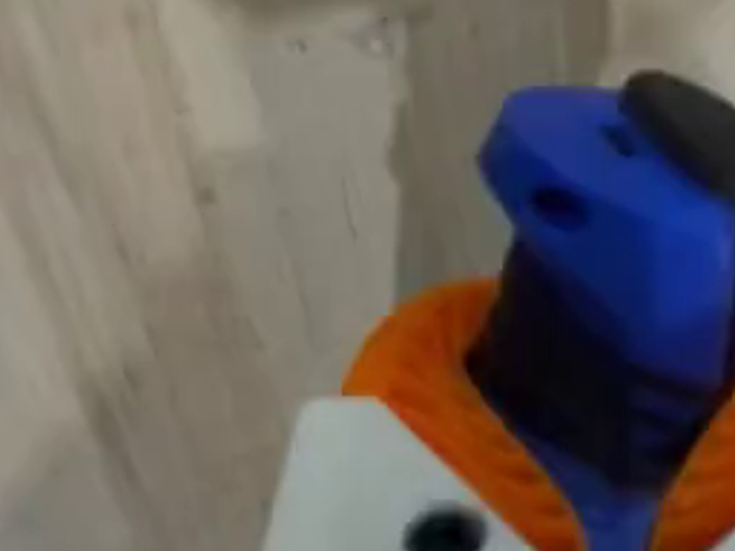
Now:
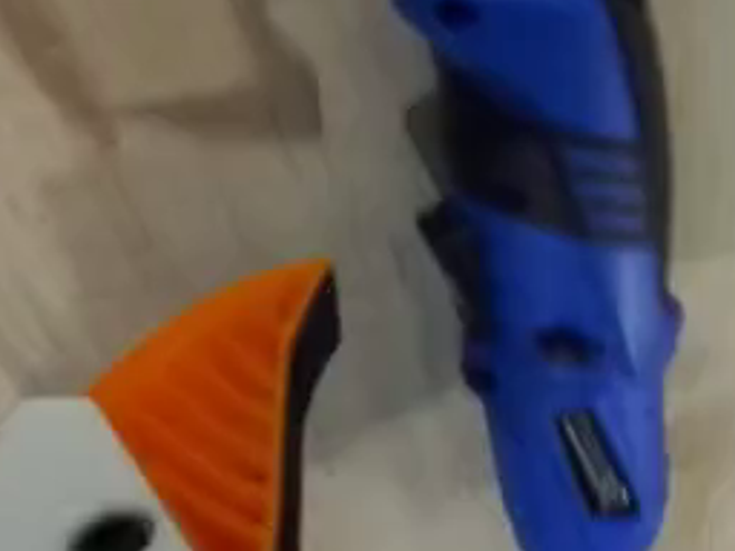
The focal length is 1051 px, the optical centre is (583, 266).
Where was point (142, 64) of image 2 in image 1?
[242, 133]
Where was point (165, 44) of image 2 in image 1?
[263, 118]
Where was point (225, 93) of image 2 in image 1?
[305, 161]
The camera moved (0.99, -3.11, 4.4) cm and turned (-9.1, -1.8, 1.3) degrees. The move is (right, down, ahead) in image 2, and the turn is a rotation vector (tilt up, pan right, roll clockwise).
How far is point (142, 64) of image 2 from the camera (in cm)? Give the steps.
Match in image 1: (242, 133)
Lens distortion: small
Without the rotation = (242, 133) rotated by (9.1, 1.8, -1.3) degrees = (263, -32)
Disparity in x = 263 - 142 = 121 px
Pixels from centre = 263 - 583 = -320 px
Depth = (focal length × move right - pixels from centre × move ahead) / disparity = (1051 × 0.99 - (-320) × 4.4) / 121 = (1040.49 - (-1408)) / 121 = 2448.49 / 121 = 20.2 cm
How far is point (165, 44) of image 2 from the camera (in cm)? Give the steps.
Match in image 1: (263, 118)
Lens distortion: small
Without the rotation = (263, 118) rotated by (9.1, 1.8, -1.3) degrees = (283, -48)
Disparity in x = 283 - 165 = 118 px
Pixels from centre = 283 - 583 = -300 px
Depth = (focal length × move right - pixels from centre × move ahead) / disparity = (1051 × 0.99 - (-300) × 4.4) / 118 = (1040.49 - (-1320)) / 118 = 2360.49 / 118 = 20.0 cm
